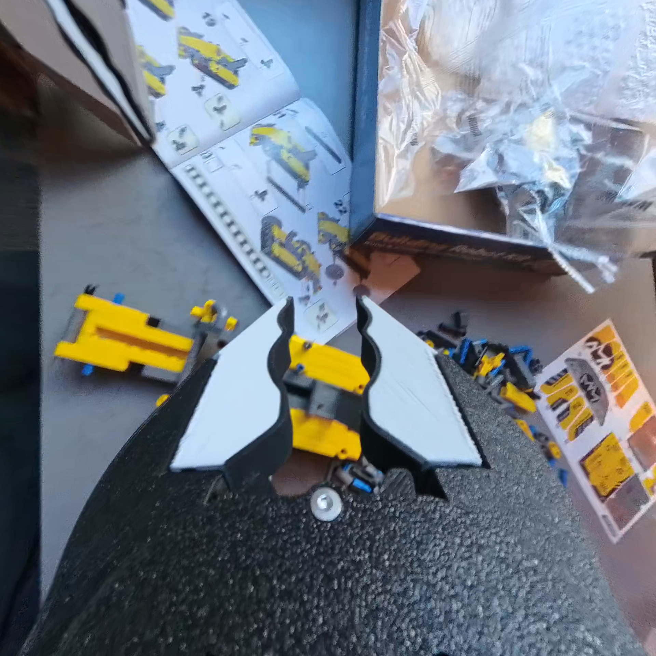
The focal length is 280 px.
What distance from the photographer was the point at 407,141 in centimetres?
24.2

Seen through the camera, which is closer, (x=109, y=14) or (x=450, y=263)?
(x=109, y=14)

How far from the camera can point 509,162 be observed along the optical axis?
227mm

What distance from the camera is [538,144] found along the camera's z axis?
22.6 centimetres

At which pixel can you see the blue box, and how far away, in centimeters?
(362, 117), 21.3 centimeters

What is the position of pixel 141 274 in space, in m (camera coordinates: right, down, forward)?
(-0.139, -0.040, 0.205)

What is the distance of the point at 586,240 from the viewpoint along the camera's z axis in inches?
8.35

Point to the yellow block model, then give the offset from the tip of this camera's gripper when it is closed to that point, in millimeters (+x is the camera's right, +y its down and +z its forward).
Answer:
(319, 394), offset (-5, 59, 35)

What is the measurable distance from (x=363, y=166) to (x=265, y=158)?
0.268 ft

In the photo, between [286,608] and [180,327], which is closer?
[286,608]

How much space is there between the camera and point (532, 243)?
0.20 metres

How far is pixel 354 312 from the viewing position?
9.29 inches

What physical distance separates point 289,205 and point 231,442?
0.21 meters

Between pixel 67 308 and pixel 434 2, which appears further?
pixel 434 2

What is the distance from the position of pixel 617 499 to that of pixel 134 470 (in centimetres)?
42.9

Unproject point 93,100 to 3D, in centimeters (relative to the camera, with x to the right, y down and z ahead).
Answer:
(-14.5, -14.1, 17.1)

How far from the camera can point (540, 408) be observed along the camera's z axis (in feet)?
0.89

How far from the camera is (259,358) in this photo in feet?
0.30

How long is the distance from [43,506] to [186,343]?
14.2cm
